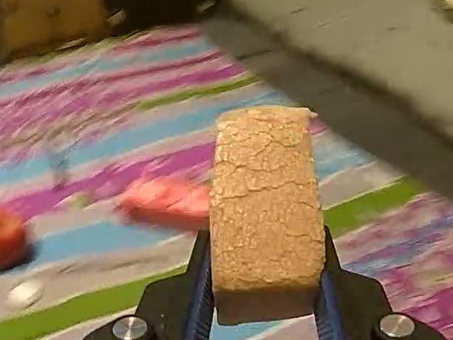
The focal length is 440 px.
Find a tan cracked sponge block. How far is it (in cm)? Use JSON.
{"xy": [267, 210], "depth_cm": 10.7}
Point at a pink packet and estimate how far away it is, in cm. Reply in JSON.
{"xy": [165, 200], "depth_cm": 54.7}
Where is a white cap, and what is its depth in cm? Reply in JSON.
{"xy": [26, 295], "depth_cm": 43.4}
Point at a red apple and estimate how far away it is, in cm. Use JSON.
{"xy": [3, 236], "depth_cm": 46.1}
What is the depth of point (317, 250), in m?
0.102
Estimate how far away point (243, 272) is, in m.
0.100
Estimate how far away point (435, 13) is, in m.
0.903
